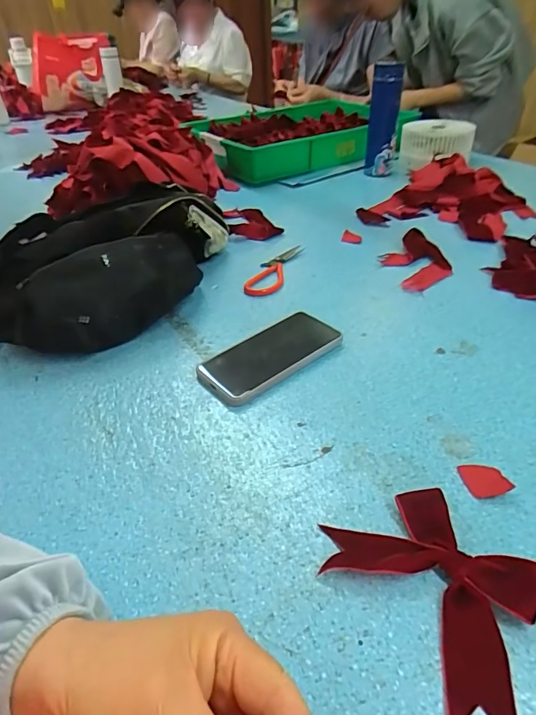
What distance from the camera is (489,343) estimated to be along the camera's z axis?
52.7cm

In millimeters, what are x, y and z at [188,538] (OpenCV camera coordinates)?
(-61, 139, 348)

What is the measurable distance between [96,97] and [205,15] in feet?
2.107

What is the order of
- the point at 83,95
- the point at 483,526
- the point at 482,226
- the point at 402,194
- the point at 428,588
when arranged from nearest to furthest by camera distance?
the point at 428,588
the point at 483,526
the point at 482,226
the point at 402,194
the point at 83,95

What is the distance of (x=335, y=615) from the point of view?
300 mm

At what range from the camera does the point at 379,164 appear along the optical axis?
100.0 centimetres

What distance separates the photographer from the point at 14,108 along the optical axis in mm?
1660

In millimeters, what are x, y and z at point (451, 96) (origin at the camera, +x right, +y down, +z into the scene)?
(500, -710, 1227)

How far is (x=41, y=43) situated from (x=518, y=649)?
6.722ft

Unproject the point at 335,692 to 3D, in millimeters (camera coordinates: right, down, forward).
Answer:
(40, 198, 267)

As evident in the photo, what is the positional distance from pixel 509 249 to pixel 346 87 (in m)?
1.203

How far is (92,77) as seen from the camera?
1694 millimetres

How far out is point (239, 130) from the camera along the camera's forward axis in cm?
114.6

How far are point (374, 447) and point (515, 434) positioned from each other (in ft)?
0.435

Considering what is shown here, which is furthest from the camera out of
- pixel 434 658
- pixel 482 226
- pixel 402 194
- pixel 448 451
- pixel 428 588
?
pixel 402 194

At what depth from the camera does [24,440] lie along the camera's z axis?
431 millimetres

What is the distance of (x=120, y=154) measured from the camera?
2.697 ft

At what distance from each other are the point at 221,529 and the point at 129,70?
2.500 meters

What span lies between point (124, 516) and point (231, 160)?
0.879 m

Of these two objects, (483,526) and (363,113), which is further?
(363,113)

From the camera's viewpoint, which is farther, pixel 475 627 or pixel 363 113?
pixel 363 113

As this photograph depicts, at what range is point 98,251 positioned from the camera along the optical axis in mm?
557
